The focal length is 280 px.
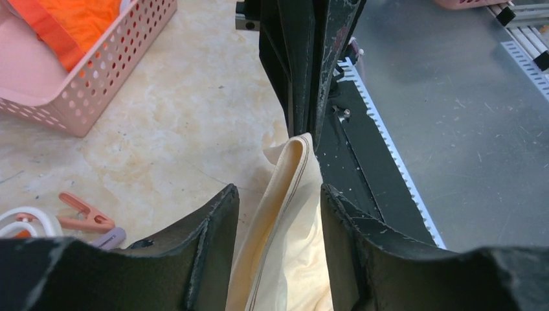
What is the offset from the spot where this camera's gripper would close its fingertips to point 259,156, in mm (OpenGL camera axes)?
(-25, 18, -211)

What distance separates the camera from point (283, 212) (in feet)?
0.466

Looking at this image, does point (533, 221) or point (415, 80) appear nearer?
point (533, 221)

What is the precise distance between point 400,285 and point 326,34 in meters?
0.116

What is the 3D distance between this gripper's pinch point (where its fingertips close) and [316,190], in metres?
0.027

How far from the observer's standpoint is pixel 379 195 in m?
0.357

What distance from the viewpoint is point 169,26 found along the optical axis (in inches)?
17.23

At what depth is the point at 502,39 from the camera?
0.559 metres

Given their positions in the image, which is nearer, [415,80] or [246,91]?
[246,91]

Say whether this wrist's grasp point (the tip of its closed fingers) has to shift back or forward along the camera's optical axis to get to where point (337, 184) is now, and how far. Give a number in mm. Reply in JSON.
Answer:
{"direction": "forward", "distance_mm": 209}

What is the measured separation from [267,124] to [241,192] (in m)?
0.104

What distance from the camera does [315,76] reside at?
0.465 feet

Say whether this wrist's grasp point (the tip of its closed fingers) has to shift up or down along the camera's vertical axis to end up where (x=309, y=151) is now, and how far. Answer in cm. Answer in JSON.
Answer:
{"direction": "up", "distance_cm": 2.1}

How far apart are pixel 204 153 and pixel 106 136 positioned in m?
0.120

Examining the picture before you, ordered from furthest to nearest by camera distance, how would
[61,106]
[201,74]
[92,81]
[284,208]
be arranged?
[201,74] > [92,81] > [61,106] > [284,208]

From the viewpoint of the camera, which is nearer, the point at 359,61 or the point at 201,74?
the point at 201,74

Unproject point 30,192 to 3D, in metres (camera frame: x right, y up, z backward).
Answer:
(-0.267, -0.040, -0.297)

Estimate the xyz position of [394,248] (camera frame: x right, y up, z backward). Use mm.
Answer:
(29, -23, -69)

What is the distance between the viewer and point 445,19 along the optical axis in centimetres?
55.9

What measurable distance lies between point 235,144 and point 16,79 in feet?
0.945

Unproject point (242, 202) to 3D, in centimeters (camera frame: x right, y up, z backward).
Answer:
(-4.3, -5.5, -32.9)

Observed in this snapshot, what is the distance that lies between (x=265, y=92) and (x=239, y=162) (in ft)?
0.387

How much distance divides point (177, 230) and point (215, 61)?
377mm

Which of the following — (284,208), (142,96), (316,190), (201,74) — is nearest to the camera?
(284,208)

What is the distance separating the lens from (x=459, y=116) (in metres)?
0.443

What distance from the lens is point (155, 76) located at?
0.390 m

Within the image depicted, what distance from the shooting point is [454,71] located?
0.491 meters
